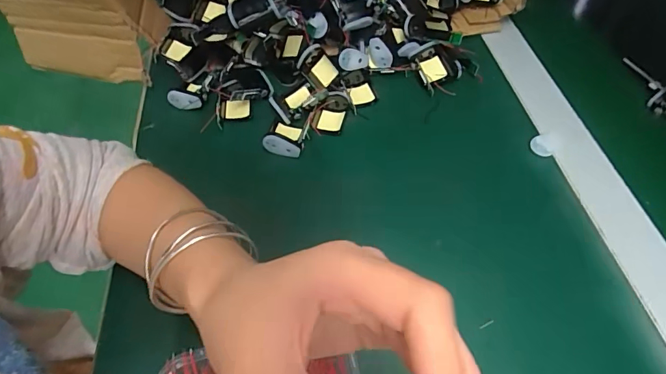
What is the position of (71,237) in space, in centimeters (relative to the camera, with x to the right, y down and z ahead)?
(-16.5, 3.1, 27.9)

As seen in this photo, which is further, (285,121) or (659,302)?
(285,121)

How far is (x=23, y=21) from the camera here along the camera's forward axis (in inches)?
18.64

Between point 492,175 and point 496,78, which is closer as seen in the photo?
point 492,175

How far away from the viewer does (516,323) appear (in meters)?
0.318

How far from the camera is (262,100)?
44.0cm

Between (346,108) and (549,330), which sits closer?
(549,330)

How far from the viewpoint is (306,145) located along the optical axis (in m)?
0.422

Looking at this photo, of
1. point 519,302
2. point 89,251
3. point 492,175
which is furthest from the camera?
point 492,175

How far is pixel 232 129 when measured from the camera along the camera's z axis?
44.1 centimetres

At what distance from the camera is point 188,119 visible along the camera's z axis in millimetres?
445

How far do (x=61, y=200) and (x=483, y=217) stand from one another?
0.318 m

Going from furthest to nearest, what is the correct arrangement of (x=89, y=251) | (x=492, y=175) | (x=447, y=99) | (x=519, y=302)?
(x=447, y=99), (x=492, y=175), (x=519, y=302), (x=89, y=251)

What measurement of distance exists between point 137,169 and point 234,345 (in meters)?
0.189

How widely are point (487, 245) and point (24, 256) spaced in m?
0.327

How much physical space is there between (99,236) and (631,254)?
0.398m

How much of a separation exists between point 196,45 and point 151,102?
88 millimetres

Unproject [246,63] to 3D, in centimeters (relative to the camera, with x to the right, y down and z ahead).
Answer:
(-9.5, -13.8, 46.7)

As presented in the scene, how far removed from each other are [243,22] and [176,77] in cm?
9.6

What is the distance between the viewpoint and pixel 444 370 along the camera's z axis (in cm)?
11.2

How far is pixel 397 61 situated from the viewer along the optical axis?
18.08 inches

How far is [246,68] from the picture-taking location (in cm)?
46.7

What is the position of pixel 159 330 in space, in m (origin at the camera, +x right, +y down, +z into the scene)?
(-0.130, 0.107, 0.335)
